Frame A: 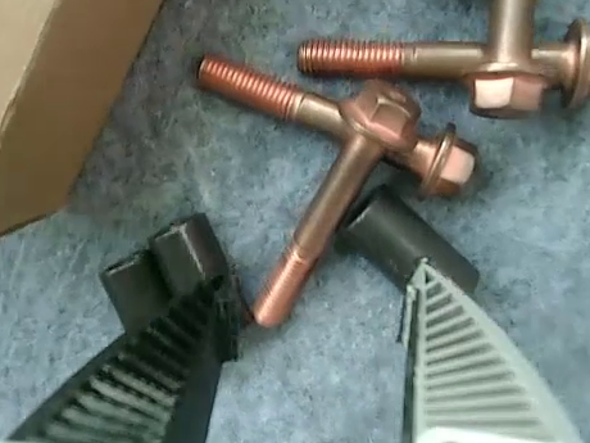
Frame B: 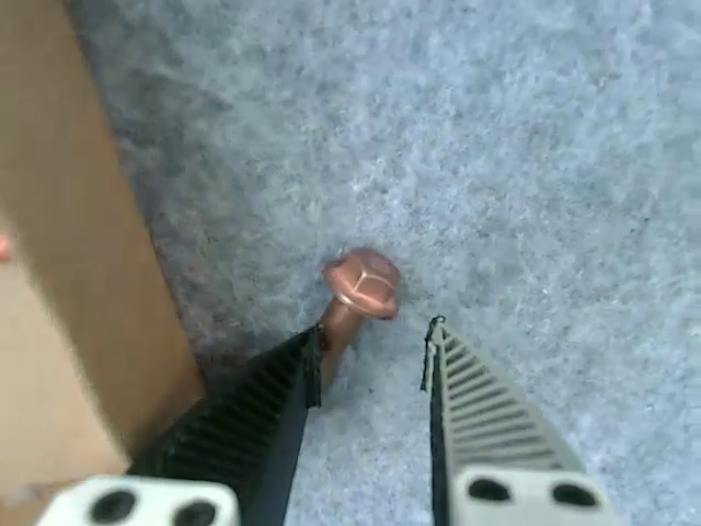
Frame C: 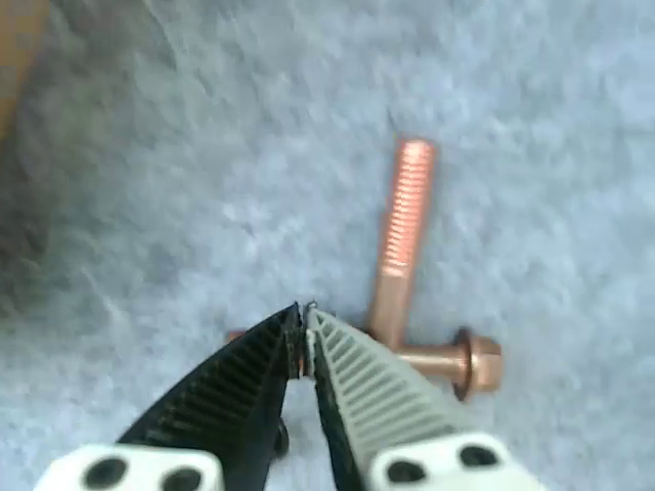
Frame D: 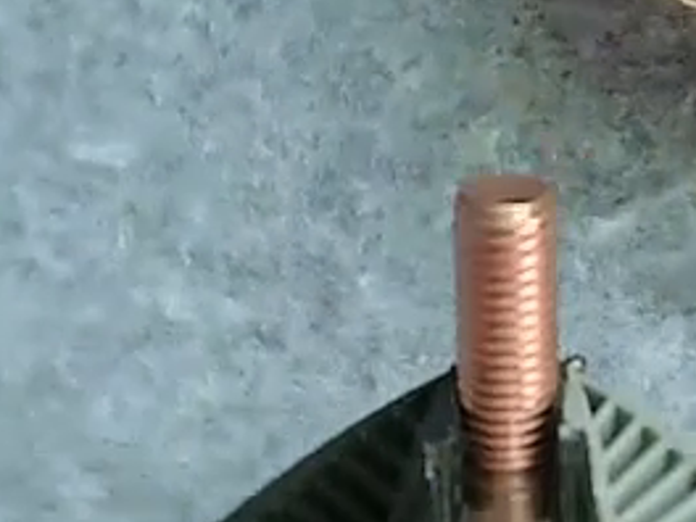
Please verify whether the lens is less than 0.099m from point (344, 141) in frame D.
No.
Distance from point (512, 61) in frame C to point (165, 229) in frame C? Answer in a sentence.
The distance is about 0.087m.
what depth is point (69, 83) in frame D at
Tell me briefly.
0.184m from the camera.
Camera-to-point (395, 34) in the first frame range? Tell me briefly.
Roughly 0.150m from the viewpoint.
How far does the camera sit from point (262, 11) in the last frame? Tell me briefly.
0.182m from the camera.
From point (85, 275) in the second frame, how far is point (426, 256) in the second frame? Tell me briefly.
roughly 0.081m
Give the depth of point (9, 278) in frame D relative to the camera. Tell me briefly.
Somewhere near 0.190m.
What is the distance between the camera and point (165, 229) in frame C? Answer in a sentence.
The depth is 0.113m.
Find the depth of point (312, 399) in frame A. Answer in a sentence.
The depth is 0.177m.
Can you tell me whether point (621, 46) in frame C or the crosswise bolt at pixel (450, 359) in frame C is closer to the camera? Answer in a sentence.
It looks like point (621, 46) in frame C is nearer.
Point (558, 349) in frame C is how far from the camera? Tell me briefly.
0.138m from the camera.
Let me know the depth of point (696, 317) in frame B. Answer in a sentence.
I'd estimate 0.154m.
